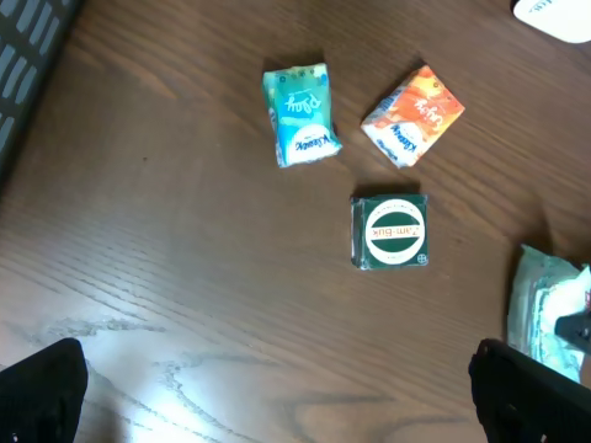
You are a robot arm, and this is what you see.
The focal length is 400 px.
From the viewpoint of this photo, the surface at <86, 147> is 309 mm away.
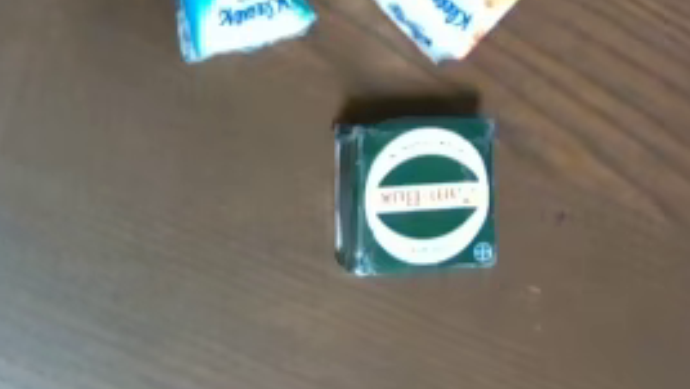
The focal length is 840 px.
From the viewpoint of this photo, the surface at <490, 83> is 392 mm away.
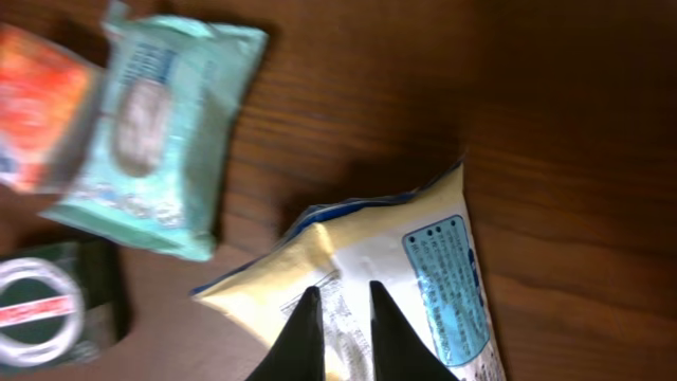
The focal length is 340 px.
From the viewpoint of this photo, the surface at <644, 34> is 178 mm away.
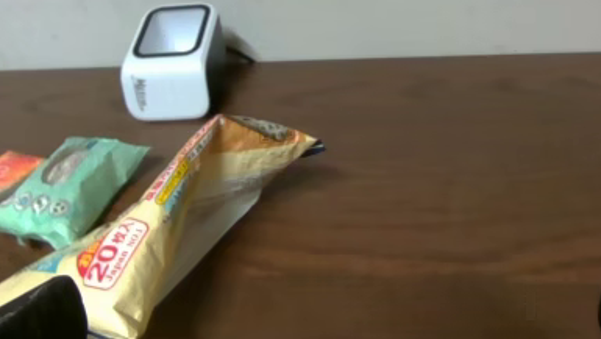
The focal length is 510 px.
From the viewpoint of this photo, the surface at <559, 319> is 277 mm away.
